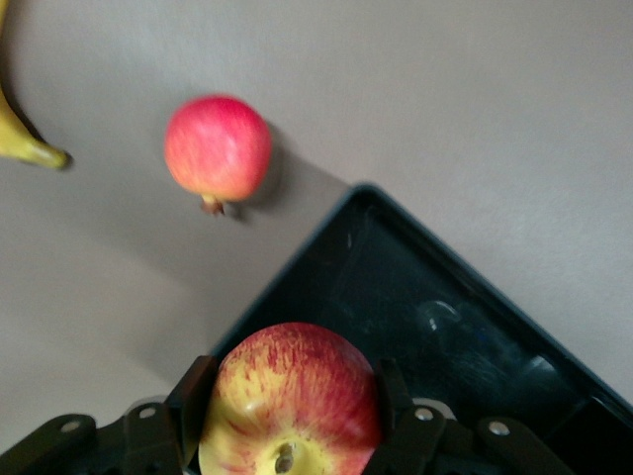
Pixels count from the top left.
Depth to the apple seen at [291, 395], please. Report lengths in centimeters. Leave out the unit.
12.2
Need the farther of the banana seen at [21, 133] and the spot at [294, 327] from the camera.
banana seen at [21, 133]
Give me the direct distance from the banana seen at [21, 133] to the apple seen at [291, 395]. Report lengths in centimeters. Leave out the unit.
33.4
What's the spatial distance between the spot at [199, 51] and the spot at [294, 327]? Report lengths in centimeters. Leave out the unit.
26.1
distance from camera to the spot at [448, 439]? Report lengths in centimeters. Leave out the unit.
10.6
Find the real distance, not the image one, between the spot at [318, 124] and the spot at [23, 385]. Report lengths in centimeters. Leave out the unit.
38.9
